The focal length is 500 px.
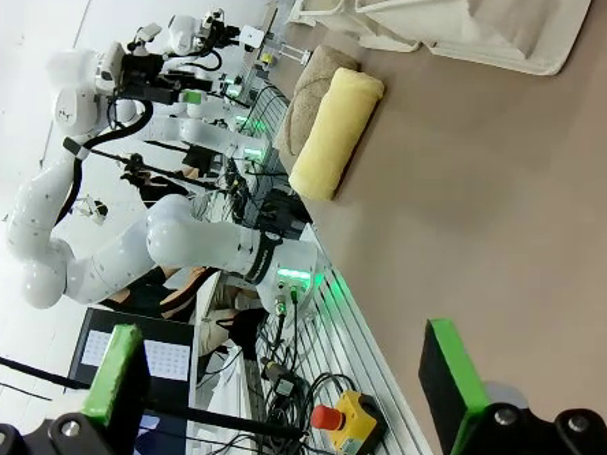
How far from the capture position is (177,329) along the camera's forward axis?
4.849 ft

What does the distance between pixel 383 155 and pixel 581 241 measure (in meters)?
0.39

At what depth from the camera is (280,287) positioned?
113.9 centimetres

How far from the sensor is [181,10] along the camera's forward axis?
4.26 m

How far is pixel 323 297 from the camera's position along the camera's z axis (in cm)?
108.2

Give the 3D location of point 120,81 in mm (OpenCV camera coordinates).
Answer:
(-346, -276, 871)

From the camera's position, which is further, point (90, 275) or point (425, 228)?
point (90, 275)

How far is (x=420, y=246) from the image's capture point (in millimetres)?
525

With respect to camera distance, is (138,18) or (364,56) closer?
(364,56)

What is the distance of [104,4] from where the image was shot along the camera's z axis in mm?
4009

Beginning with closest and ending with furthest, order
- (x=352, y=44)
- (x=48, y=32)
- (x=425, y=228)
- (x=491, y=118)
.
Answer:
(x=491, y=118), (x=425, y=228), (x=352, y=44), (x=48, y=32)

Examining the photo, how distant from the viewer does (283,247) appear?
3.763 ft

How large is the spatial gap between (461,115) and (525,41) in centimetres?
14.3

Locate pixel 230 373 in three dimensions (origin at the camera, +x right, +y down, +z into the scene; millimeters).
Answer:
(-221, 449, 1464)

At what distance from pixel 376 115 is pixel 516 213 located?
15.11 inches

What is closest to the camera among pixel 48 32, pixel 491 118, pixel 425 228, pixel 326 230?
pixel 491 118

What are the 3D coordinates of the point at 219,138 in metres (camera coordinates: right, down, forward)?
(-0.372, -0.393, 2.153)

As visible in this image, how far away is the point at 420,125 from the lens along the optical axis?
60.2 cm

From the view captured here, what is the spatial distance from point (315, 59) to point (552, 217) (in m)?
0.62

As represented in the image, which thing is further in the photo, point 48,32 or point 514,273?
point 48,32

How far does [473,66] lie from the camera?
0.52 metres

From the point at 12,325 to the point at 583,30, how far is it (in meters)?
3.87

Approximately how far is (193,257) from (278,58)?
2.09m
